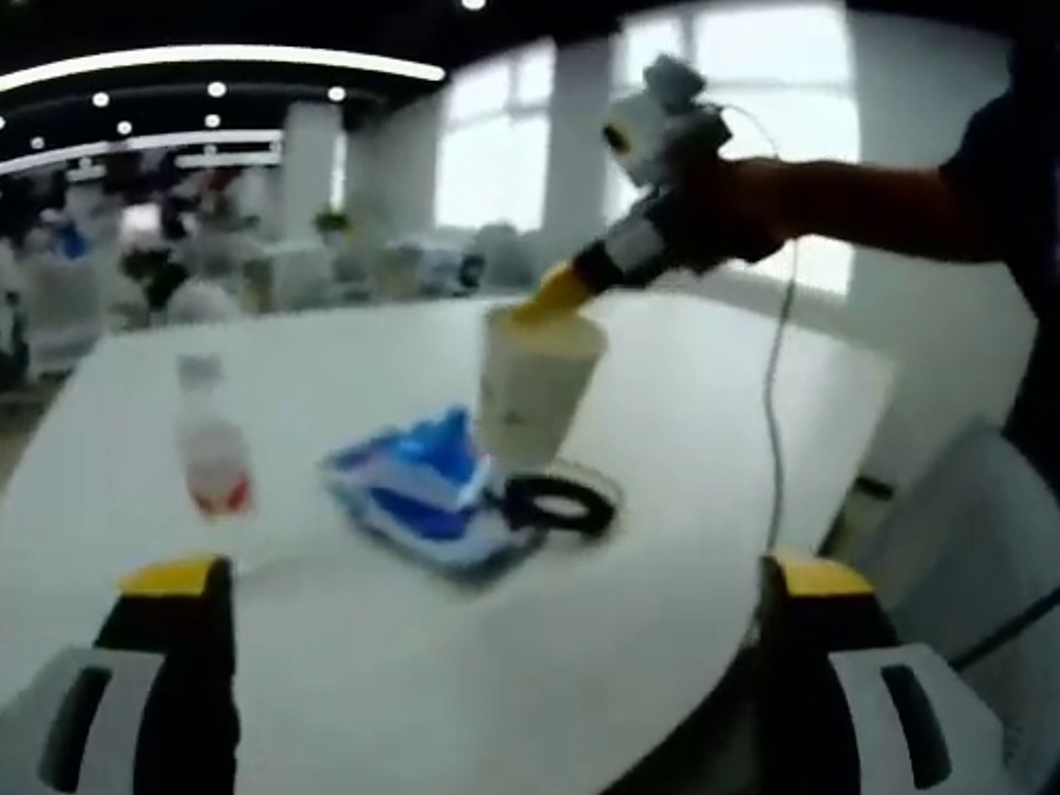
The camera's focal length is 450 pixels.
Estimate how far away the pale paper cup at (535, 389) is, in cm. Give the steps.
Actual size ≈ 5.7 cm
Opposite edges: (481, 385), (584, 394)
Size in pixels = √((584 - 481)² + (394 - 385)²) = 103 px
Depth = focal length × actual size / size in pixels = 450 × 5.7 / 103 = 24.9 cm
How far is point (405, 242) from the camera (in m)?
3.331
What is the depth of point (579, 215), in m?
3.119
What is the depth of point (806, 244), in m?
1.860
